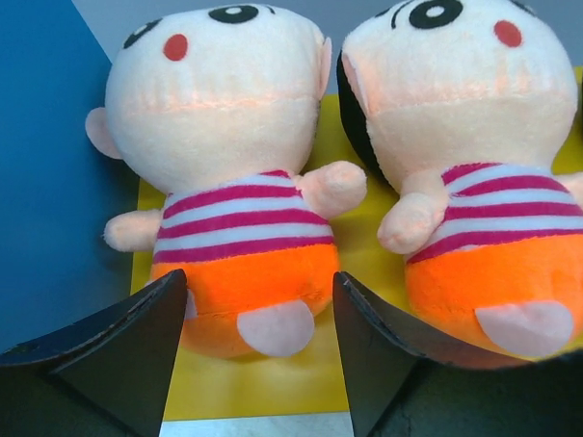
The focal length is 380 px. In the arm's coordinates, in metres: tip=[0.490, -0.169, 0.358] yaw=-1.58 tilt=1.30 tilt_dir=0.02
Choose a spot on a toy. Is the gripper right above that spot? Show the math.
Toy: pixel (216, 89)
Going straight down, the gripper lands at: (260, 278)
Error right in the picture ≈ -0.017 m
Error up in the picture ≈ 0.071 m
Picture right, in the arm's axes = (cos(yaw), sin(yaw)) = (cos(-1.58), sin(-1.58)) = (-0.009, -1.000)
Picture up, in the arm's axes = (-sin(yaw), cos(yaw)) = (1.000, -0.009)
Move = error right * picture right + error up * picture up = -0.017 * (-0.009, -1.000) + 0.071 * (1.000, -0.009) = (0.071, 0.016) m
Goal = tip + move = (0.490, -0.169) + (0.071, 0.016) = (0.561, -0.153) m
Length of the move = sqrt(0.071^2 + 0.016^2) = 0.073 m
Lined up (within 0.02 m)? 0.073 >= 0.02, so no
